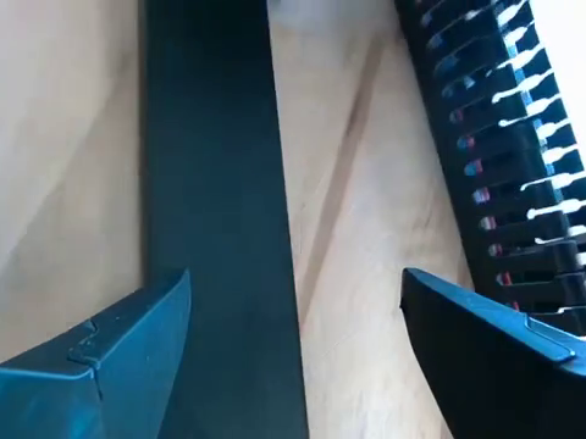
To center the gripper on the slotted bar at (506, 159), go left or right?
right
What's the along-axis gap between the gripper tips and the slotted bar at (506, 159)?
approx. 3.7 inches
